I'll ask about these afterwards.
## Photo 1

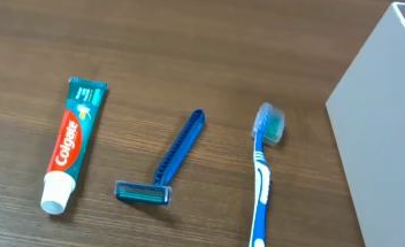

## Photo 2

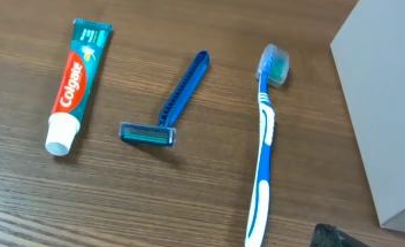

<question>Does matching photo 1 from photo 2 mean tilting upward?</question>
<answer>yes</answer>
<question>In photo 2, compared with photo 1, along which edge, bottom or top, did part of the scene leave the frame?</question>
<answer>top</answer>
